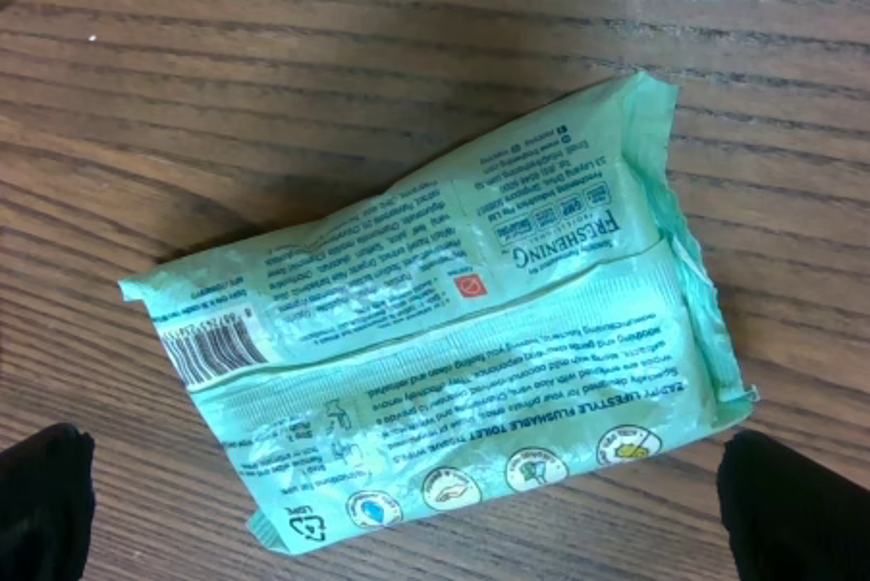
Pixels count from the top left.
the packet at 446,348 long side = 10.9 centimeters
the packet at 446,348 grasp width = 6.8 centimeters
